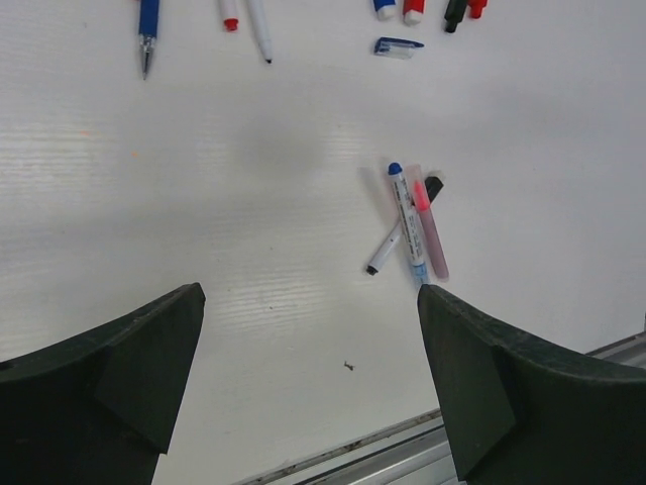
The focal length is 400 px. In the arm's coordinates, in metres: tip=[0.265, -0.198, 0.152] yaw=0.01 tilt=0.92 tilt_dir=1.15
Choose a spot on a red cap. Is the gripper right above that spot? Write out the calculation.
Red cap: at (232, 22)
Where the gripper would land: (219, 257)
Error right in the picture ≈ 0.010 m
Error up in the picture ≈ 0.154 m
Picture right, in the arm's axes = (cos(yaw), sin(yaw)) = (cos(0.01), sin(0.01)) = (1.000, 0.010)
Picture up, in the arm's axes = (-sin(yaw), cos(yaw)) = (-0.010, 1.000)
Move = error right × picture right + error up × picture up = 0.010 × (1.000, 0.010) + 0.154 × (-0.010, 1.000) = (0.008, 0.154) m
Goal = tip + move = (0.265, -0.198) + (0.008, 0.154) = (0.273, -0.044) m
Distance to move = √(0.008² + 0.154²) = 0.154 m
Lined up (within 0.02 m)? 0.154 ≥ 0.02, so no
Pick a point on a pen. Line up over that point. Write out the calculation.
Pen: at (146, 20)
Where the gripper would land: (219, 257)
Error right in the picture ≈ -0.042 m
Error up in the picture ≈ 0.144 m
Picture right, in the arm's axes = (cos(yaw), sin(yaw)) = (cos(0.01), sin(0.01)) = (1.000, 0.010)
Picture up, in the arm's axes = (-sin(yaw), cos(yaw)) = (-0.010, 1.000)
Move = error right × picture right + error up × picture up = -0.042 × (1.000, 0.010) + 0.144 × (-0.010, 1.000) = (-0.043, 0.144) m
Goal = tip + move = (0.265, -0.198) + (-0.043, 0.144) = (0.222, -0.054) m
Distance to move = √((-0.043)² + 0.144²) = 0.150 m
Lined up to begin with (within 0.02 m)? 0.150 ≥ 0.02, so no
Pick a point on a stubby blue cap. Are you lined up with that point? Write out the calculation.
Stubby blue cap: at (394, 169)
Where the gripper would land: (219, 257)
Error right in the picture ≈ 0.130 m
Error up in the picture ≈ 0.064 m
Picture right, in the arm's axes = (cos(yaw), sin(yaw)) = (cos(0.01), sin(0.01)) = (1.000, 0.010)
Picture up, in the arm's axes = (-sin(yaw), cos(yaw)) = (-0.010, 1.000)
Move = error right × picture right + error up × picture up = 0.130 × (1.000, 0.010) + 0.064 × (-0.010, 1.000) = (0.129, 0.065) m
Goal = tip + move = (0.265, -0.198) + (0.129, 0.065) = (0.394, -0.133) m
Distance to move = √(0.129² + 0.065²) = 0.144 m
Lined up (within 0.02 m)? 0.144 ≥ 0.02, so no
